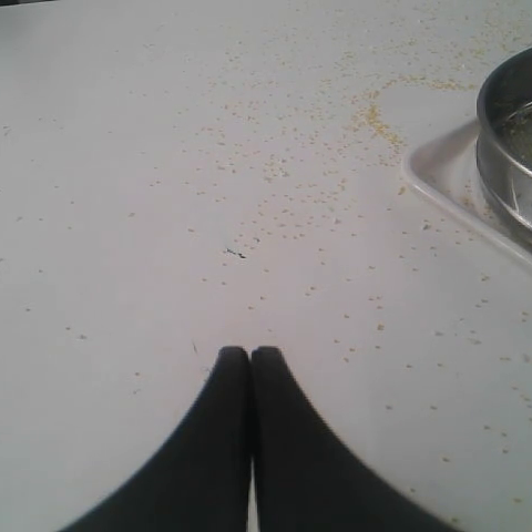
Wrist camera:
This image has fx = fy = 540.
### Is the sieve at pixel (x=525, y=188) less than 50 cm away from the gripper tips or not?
yes

